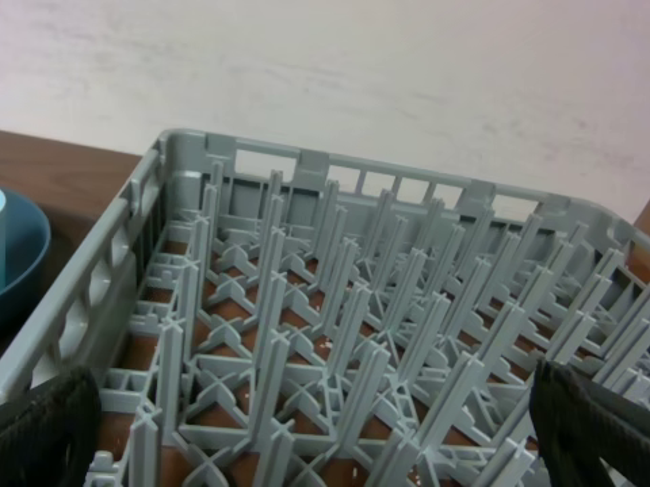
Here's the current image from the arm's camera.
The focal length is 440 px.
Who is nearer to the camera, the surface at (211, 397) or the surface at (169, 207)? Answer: The surface at (211, 397), by the look of it.
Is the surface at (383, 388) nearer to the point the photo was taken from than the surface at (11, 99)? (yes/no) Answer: yes
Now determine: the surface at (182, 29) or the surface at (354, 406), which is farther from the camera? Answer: The surface at (182, 29), by depth.
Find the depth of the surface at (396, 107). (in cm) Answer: Its depth is about 57.9 centimeters.
